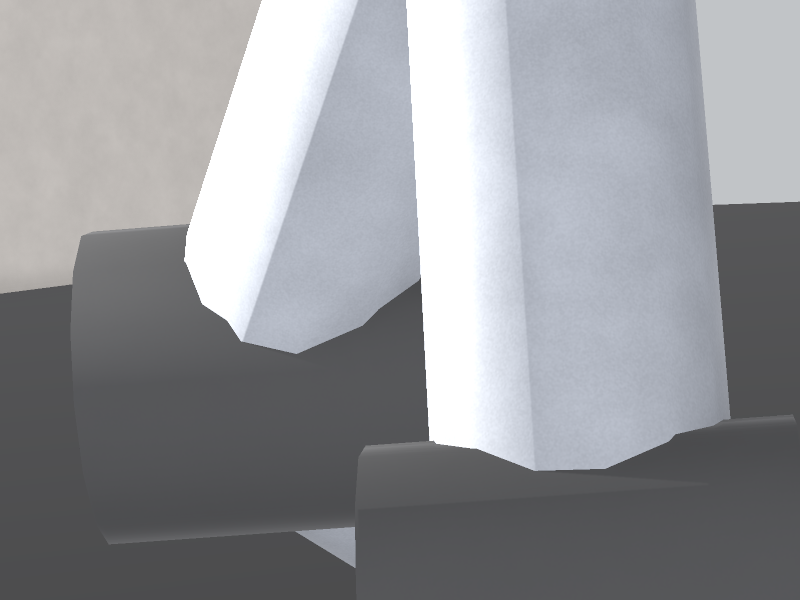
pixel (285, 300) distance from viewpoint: 0.926 meters
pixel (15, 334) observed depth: 4.049 meters
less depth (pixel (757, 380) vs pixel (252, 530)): pixel (252, 530)
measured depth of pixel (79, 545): 2.069 meters
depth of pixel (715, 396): 0.776 meters
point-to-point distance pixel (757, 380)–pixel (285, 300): 1.859 meters
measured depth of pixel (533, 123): 0.779 meters
